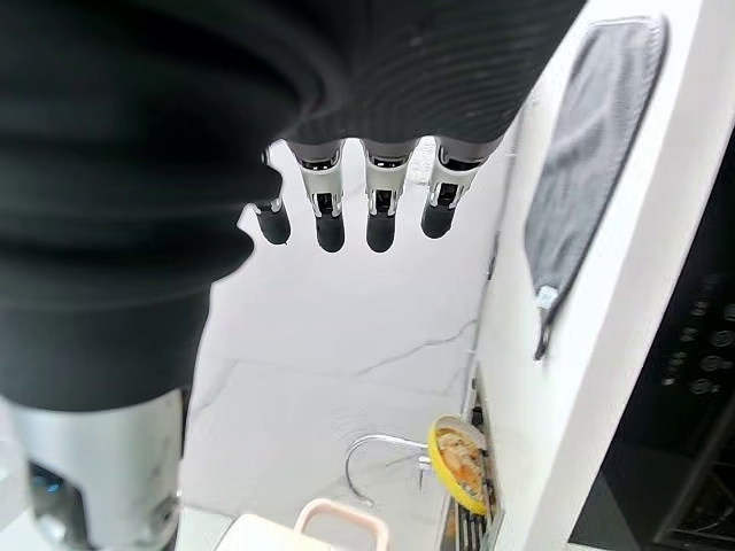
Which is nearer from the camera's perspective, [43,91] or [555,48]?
[43,91]

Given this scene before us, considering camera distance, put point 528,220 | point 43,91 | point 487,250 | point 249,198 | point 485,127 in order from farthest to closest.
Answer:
point 487,250
point 528,220
point 485,127
point 249,198
point 43,91

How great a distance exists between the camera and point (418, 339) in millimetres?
980

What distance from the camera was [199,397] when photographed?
1250 mm

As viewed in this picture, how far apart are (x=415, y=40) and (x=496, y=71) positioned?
0.066ft

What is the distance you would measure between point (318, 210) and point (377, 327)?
0.86 metres

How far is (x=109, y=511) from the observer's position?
6.6cm

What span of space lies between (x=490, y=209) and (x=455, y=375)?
1.487 ft

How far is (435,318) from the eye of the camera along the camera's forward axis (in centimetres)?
94.3

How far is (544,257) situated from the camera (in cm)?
44.1

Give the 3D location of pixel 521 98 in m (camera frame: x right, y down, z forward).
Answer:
(0.039, -0.045, 0.082)

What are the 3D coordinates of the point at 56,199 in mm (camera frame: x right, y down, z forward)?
(-39, -13, 48)

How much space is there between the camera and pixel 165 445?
0.244 feet

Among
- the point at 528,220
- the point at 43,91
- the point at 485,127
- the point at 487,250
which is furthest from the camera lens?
the point at 487,250

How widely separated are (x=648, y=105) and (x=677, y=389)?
0.908 ft

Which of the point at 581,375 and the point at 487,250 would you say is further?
the point at 487,250

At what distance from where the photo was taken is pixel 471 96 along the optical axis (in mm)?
78

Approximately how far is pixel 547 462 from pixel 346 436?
2.865ft

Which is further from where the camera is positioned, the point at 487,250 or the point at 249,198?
the point at 487,250

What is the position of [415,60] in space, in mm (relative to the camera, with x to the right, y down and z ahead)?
(12, -43, 66)

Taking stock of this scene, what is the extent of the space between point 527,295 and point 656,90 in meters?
0.29

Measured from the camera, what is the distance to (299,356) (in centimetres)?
109.3

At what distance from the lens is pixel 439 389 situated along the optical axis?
102.8cm
